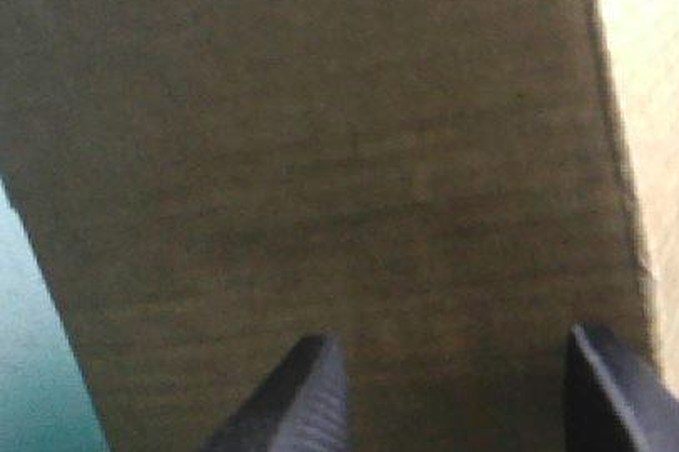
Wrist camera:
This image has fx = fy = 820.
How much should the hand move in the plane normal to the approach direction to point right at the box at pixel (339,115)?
1.7 cm to the left / 3.8 cm up
